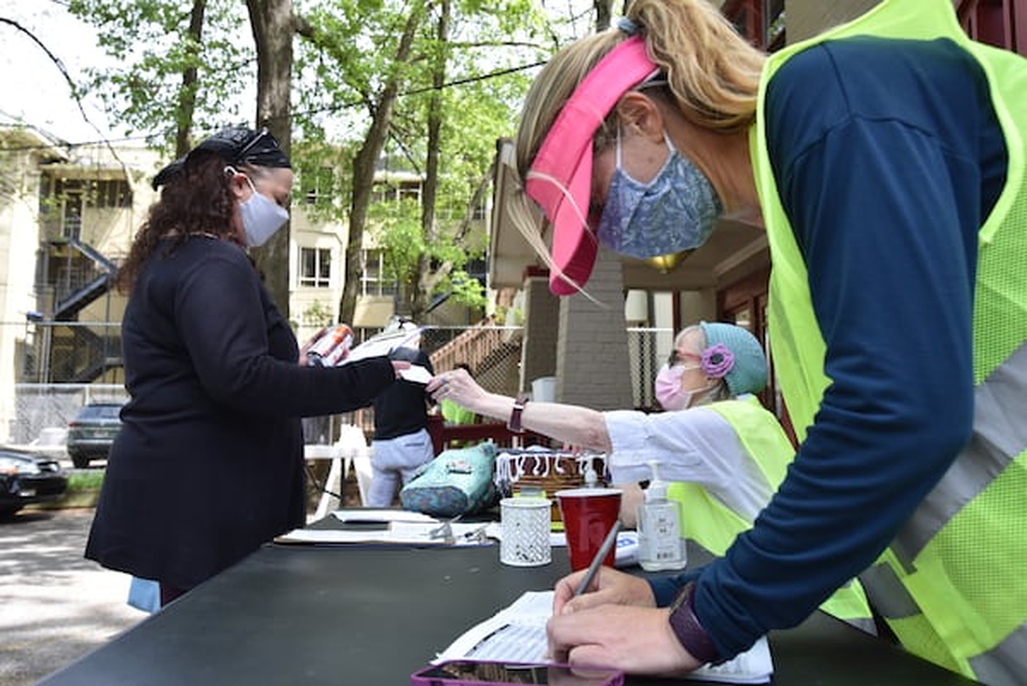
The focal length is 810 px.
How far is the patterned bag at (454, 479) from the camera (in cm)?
285.9
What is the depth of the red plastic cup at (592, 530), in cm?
171.3
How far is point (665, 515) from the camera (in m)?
1.91
